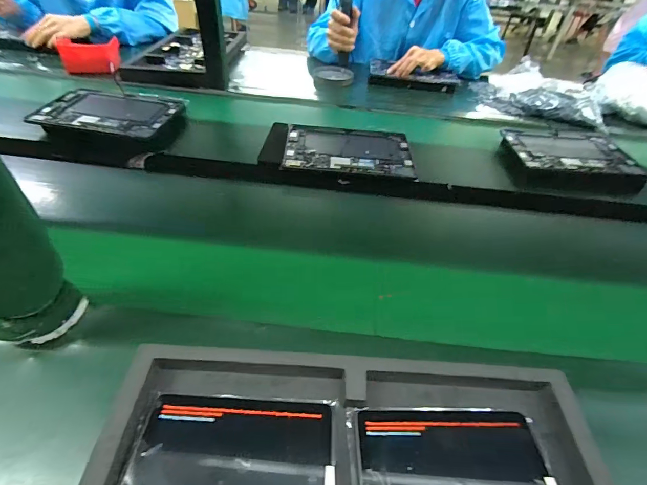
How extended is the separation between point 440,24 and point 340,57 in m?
0.341

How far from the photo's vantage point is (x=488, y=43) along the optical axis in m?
1.002

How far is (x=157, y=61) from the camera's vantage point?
913 millimetres

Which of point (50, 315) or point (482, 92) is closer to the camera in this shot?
point (50, 315)

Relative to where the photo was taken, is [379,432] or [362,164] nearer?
[379,432]

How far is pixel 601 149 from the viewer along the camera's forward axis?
755 millimetres

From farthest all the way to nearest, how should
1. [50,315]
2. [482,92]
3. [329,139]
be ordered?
[482,92] → [329,139] → [50,315]

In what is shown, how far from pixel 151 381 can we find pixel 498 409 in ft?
1.106

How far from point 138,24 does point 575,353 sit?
4.832ft

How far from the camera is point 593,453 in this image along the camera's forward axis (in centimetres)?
30.9

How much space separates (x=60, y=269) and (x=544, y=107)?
101.4 cm

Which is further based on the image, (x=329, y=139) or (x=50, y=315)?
(x=329, y=139)

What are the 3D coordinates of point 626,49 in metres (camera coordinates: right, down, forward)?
(0.959, -0.611, 1.118)

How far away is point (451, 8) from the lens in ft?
3.290

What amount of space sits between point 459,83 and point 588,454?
0.920 meters

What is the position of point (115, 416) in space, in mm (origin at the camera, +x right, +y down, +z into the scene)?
(-176, 147, 299)

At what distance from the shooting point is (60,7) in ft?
3.432

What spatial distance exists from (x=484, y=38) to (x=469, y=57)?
2.59 inches

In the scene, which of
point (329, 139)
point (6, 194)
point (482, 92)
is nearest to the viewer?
point (6, 194)

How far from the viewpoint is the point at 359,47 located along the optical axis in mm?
1095

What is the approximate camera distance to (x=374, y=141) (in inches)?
28.67

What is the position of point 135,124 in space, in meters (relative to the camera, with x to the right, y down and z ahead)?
(-0.357, -0.225, 0.672)

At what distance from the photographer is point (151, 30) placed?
3.417 feet
